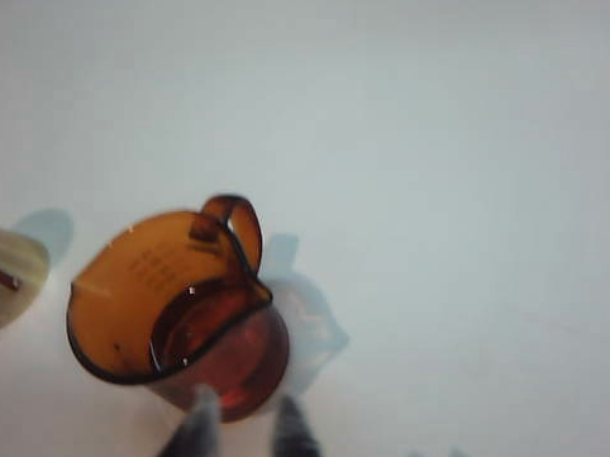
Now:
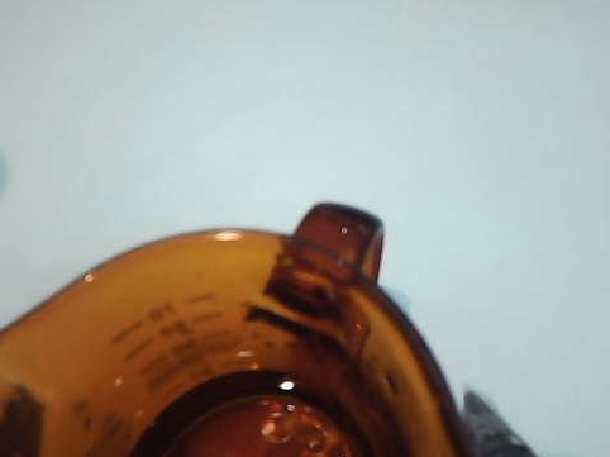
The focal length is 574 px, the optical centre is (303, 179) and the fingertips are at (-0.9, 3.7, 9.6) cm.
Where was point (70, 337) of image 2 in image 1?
[111, 269]
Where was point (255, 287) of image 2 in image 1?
[185, 235]
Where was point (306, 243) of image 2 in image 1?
[204, 213]
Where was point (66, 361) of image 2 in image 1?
[112, 278]
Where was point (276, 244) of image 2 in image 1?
[191, 213]
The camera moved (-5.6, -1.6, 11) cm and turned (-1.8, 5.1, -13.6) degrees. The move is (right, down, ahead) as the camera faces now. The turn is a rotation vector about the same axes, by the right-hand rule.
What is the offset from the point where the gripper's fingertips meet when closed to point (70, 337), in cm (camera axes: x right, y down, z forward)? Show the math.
Match in image 1: (111, 269)
Lens distortion: small
With the camera's turn undone = (111, 269) rotated by (1.8, -5.1, 13.6) degrees = (39, 198)
Disparity in y = 198 - 337 = -139 px
Pixels from centre = 198 - 179 = 19 px
Depth = (focal length * move down - pixels from centre * move ahead) / disparity = (574 * (-1.6) - 19 * 11) / (-139) = (-918.4 - 209) / (-139) = -1127.4 / (-139) = 8.1 cm
Right of the camera = (x - centre x) * depth / focal length = (70 - 303) * 8.1 / 574 = -3.3 cm
Down from the camera = (y - centre y) * depth / focal length = (337 - 179) * 8.1 / 574 = 2.2 cm
Offset = (right, down, depth) - fingertips = (-3.3, 2.2, 8.1) - (-0.9, 3.7, 9.6) = (-2.4, -1.5, -1.5) cm
Between the fingers? no
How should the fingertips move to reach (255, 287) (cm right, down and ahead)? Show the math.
Match in image 1: (185, 235)
Lens distortion: small
With the camera's turn undone = (185, 235) rotated by (1.8, -5.1, 13.6) degrees = (123, 182)
Disparity in x = 123 - 255 = -132 px
Pixels from centre = 123 - 303 = -180 px
Depth = (focal length * move right - pixels from centre * move ahead) / disparity = (574 * (-5.6) - (-180) * 11) / (-132) = (-3214.4 - (-1980)) / (-132) = -1234.4 / (-132) = 9.4 cm
Right of the camera = (x - centre x) * depth / focal length = (255 - 303) * 9.4 / 574 = -0.8 cm
Down from the camera = (y - centre y) * depth / focal length = (287 - 179) * 9.4 / 574 = 1.8 cm
Offset = (right, down, depth) - fingertips = (-0.8, 1.8, 9.4) - (-0.9, 3.7, 9.6) = (0.1, -1.9, -0.2) cm
Between the fingers? maybe
